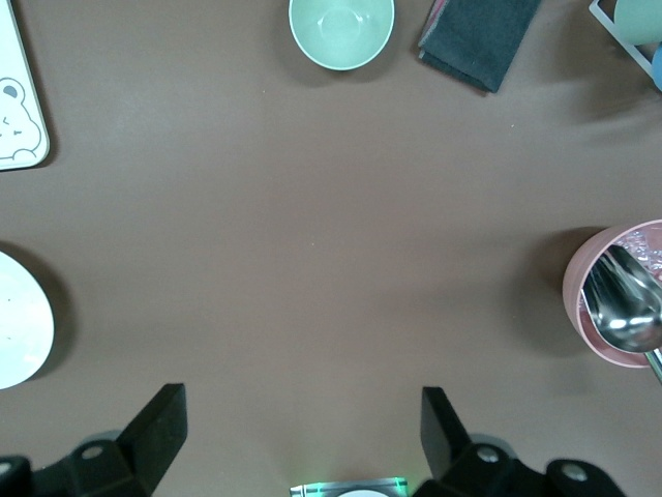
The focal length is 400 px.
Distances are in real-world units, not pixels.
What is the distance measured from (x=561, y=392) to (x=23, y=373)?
82.4 cm

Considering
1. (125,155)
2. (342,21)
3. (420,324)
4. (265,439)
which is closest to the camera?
(342,21)

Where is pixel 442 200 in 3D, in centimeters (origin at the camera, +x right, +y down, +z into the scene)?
(15.2, -7.0, 55.9)

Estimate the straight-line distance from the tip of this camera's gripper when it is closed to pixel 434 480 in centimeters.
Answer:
8.2

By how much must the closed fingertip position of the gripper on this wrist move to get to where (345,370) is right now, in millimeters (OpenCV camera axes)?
(30, 125, 454)

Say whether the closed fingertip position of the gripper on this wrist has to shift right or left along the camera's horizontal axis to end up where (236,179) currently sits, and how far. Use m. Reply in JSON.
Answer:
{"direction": "left", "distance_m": 0.122}

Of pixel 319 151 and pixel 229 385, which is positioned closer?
pixel 319 151

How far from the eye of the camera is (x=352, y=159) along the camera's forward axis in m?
0.544

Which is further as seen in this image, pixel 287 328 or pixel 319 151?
pixel 287 328

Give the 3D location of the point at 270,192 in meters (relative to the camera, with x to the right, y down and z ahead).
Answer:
(-0.087, -0.080, 0.552)

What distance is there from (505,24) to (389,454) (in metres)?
0.649

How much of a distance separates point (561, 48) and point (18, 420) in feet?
3.158

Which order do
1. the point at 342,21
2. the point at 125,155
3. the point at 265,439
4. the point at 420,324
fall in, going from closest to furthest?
1. the point at 342,21
2. the point at 125,155
3. the point at 420,324
4. the point at 265,439

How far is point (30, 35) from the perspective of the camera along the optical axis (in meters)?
0.500

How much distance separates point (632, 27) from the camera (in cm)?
48.5

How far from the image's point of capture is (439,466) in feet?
0.400

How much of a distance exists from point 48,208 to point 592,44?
76.3cm

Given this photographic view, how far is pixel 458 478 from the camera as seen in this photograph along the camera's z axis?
3.74 inches

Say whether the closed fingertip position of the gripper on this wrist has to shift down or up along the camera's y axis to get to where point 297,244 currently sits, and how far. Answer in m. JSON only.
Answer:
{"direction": "up", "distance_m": 0.067}

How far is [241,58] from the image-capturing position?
20.13 inches

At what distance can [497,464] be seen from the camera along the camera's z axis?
0.100 m

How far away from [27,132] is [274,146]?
1.066ft

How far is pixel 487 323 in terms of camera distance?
60.5cm

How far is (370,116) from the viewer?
1.742ft

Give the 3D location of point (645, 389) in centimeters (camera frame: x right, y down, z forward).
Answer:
(50.1, 22.4, 63.7)

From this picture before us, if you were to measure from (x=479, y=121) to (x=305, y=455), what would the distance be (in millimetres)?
575
